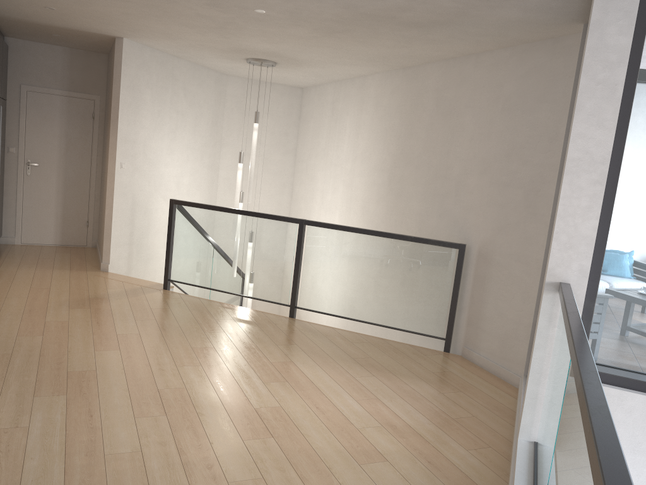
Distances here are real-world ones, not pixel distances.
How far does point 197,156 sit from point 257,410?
522 cm

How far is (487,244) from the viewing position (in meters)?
4.81

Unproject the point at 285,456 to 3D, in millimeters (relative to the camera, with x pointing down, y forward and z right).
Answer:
(1147, 2997, -201)

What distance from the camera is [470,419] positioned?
374cm

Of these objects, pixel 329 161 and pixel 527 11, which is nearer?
pixel 527 11

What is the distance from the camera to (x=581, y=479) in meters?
1.31

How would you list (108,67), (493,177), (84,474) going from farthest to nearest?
(108,67) → (493,177) → (84,474)

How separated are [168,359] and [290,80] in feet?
17.0

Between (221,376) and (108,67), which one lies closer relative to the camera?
(221,376)

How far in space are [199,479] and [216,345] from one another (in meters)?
1.92

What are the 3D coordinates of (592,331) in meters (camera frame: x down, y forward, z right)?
(0.49, 3.05, 1.47)

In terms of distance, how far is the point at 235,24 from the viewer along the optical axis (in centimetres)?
500

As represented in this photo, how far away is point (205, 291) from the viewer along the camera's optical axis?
6.96 metres

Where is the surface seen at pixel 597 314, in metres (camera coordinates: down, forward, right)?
(0.39, 3.03, 1.49)

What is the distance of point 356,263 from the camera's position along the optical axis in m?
5.36

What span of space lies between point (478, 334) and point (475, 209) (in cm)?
110

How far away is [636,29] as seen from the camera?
2.74 m

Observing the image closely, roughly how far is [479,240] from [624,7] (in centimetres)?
247

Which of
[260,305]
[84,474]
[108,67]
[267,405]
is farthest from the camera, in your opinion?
[260,305]

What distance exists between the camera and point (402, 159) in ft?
20.0

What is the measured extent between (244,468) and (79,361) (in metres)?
1.75

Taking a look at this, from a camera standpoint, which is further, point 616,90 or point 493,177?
point 493,177

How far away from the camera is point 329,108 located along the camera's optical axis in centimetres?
792
